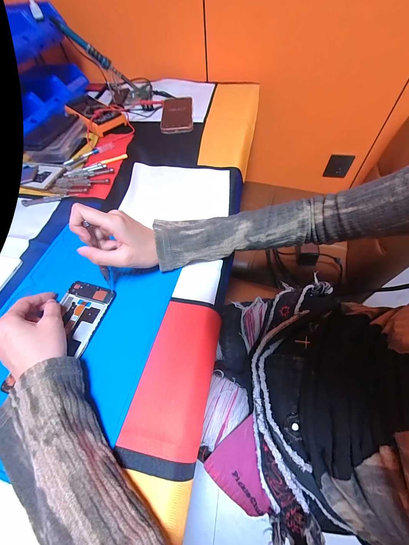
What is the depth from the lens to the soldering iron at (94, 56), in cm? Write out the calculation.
Edges: (51, 16), (135, 89)
Real span parallel to the image plane ≈ 30.2 cm
Apparent span = sqrt((135 - 51)^2 + (89 - 16)^2) = 111 px
Focal length ≈ 230 px
Depth = focal length * real span / apparent span = 230 * 30.2 / 111 = 62.6 cm
